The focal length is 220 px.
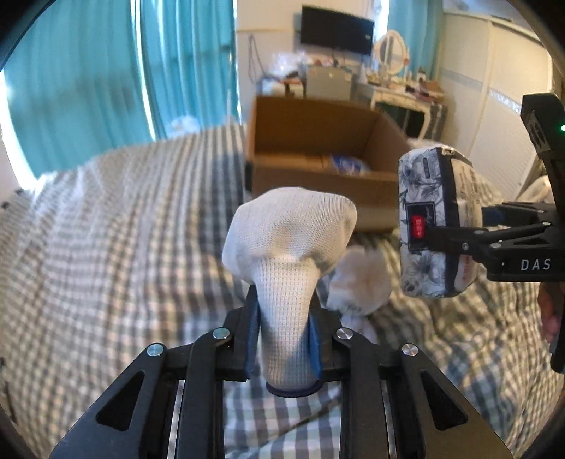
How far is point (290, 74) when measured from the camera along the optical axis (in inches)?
52.23

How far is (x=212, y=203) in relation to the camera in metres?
0.283

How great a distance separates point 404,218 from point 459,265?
55mm

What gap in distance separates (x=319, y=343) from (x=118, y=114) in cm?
184.2

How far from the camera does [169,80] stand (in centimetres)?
141.7

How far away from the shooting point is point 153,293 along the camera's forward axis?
19.7 cm

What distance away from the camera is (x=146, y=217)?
0.275 m

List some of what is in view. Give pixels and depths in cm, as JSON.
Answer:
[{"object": "checked bedspread", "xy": [116, 218], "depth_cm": 26.8}, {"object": "white sock", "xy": [287, 243], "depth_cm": 9.1}]

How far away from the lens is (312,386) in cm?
7.8

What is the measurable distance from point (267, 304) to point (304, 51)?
82.93 inches

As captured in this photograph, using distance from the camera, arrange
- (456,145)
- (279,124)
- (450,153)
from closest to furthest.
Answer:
(450,153), (279,124), (456,145)

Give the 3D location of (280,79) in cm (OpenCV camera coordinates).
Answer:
(-0.4, -120.3, 135.0)

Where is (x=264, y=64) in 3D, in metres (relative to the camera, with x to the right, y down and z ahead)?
(-0.145, -1.522, 1.480)

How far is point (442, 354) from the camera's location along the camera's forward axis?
15.8cm

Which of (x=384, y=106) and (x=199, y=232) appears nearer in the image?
(x=199, y=232)

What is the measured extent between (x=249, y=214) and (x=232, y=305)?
132 mm

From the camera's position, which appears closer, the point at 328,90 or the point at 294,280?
the point at 294,280

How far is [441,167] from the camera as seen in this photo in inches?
4.52
